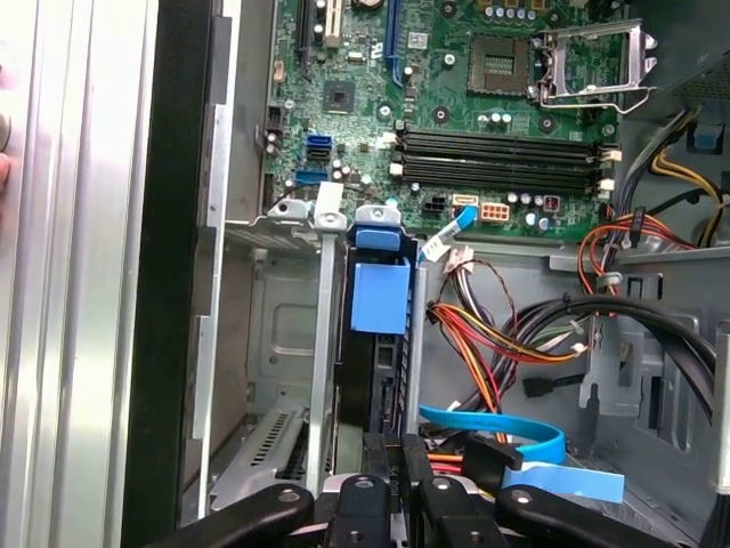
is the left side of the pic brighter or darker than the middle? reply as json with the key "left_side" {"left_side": "brighter"}
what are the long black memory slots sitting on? the green circuit board
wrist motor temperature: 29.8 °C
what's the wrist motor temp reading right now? 29.8 °c
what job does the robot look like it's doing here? it looks like it's working inside an open desktop computer, maybe taking it apart or putting parts in.
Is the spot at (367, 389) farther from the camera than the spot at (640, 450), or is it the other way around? The spot at (640, 450).
